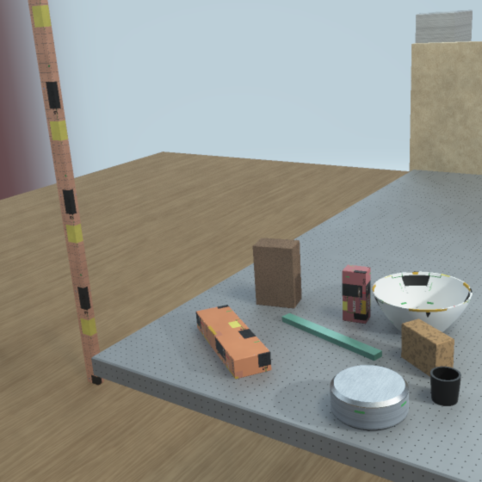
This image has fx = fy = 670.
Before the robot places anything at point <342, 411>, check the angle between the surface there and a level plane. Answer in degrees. 90°
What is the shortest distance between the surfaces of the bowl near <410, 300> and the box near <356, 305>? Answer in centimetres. 0.6 cm
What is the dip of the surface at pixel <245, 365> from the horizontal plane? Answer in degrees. 90°
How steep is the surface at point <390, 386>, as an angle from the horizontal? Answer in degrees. 0°
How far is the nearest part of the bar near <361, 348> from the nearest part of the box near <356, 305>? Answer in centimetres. 4.5 cm
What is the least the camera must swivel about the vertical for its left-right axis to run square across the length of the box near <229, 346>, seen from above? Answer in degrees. 19°
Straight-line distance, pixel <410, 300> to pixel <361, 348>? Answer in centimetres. 14.8 cm
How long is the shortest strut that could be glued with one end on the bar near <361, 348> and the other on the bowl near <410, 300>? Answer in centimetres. 5.4 cm
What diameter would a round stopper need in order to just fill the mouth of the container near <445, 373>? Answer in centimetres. 2.8 cm
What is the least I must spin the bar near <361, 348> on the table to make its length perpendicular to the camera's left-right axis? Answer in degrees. 39°
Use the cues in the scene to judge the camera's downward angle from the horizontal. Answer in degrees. 19°
